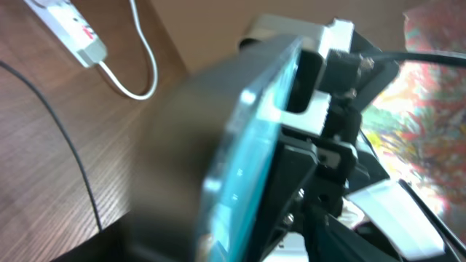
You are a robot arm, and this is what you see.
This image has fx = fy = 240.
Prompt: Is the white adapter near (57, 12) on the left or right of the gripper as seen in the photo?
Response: left

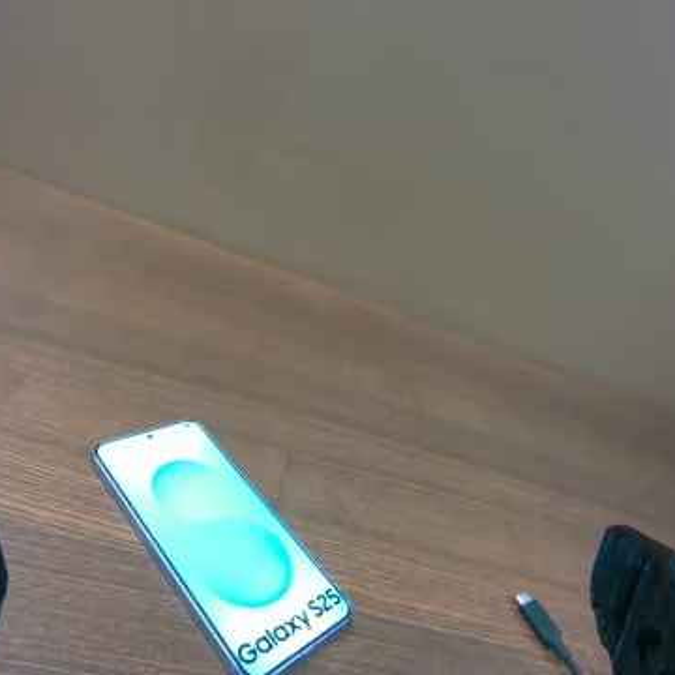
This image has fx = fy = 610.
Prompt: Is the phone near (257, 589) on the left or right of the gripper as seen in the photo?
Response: left

